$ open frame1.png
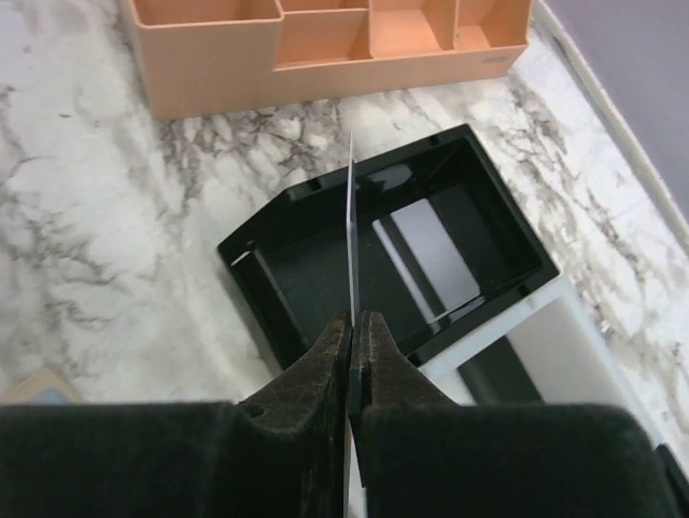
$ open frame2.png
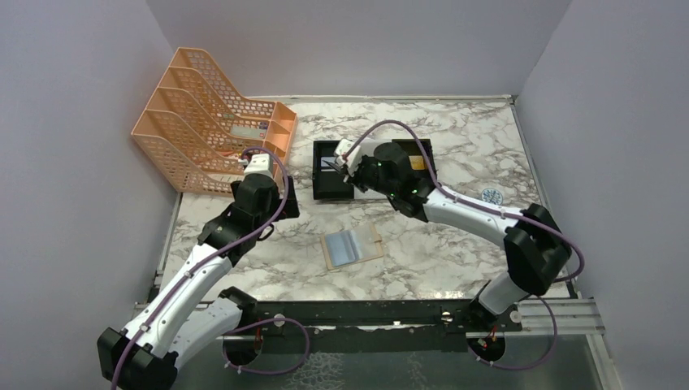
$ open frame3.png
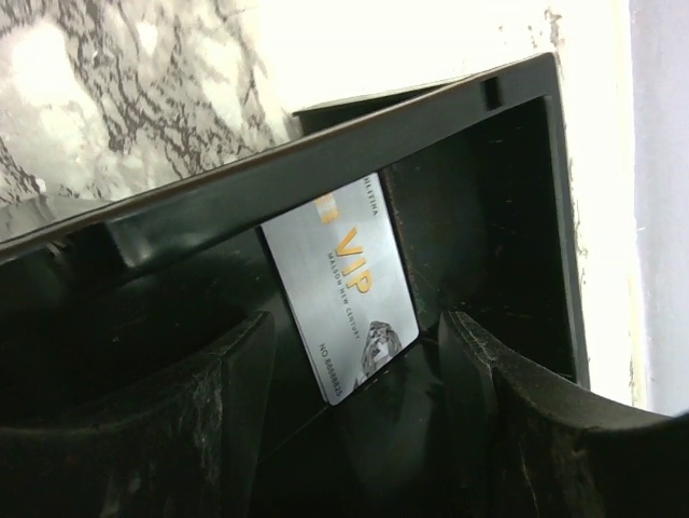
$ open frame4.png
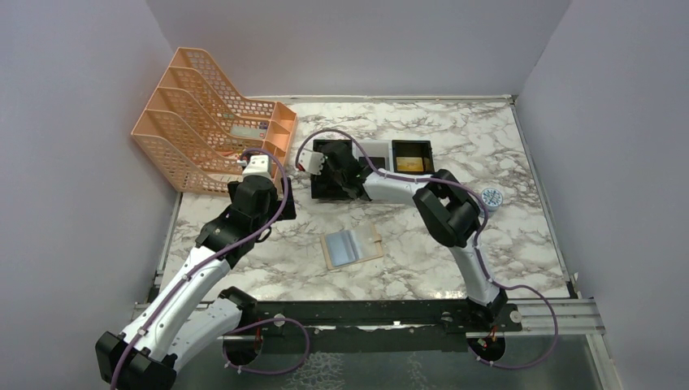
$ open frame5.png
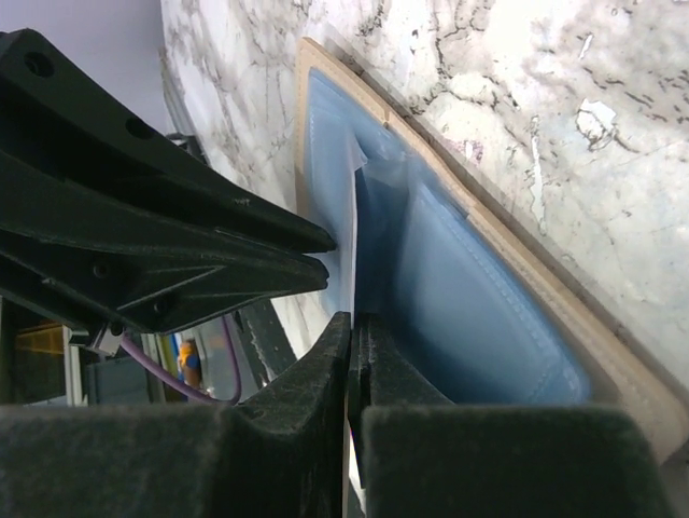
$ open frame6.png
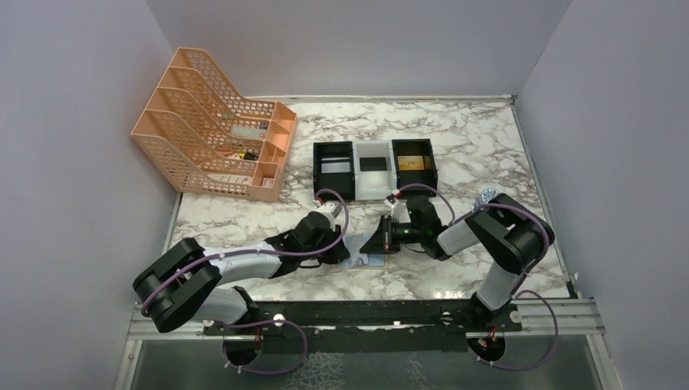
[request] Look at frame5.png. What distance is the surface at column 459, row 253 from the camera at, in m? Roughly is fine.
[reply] 0.11 m
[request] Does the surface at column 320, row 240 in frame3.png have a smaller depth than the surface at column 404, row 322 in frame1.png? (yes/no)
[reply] yes
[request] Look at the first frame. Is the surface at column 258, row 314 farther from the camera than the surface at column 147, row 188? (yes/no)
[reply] no
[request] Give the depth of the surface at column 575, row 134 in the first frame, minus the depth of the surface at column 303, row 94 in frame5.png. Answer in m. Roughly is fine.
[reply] 0.27 m
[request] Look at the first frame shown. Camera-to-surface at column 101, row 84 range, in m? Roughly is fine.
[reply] 0.34 m
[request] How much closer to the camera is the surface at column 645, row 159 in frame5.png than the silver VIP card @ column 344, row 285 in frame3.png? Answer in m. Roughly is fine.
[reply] 0.11 m
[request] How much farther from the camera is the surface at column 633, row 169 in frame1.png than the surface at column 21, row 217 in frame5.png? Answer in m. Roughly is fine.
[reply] 0.33 m
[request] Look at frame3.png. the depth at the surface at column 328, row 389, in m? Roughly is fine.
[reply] 0.18 m
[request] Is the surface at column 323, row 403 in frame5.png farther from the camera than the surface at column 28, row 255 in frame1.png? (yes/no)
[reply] no
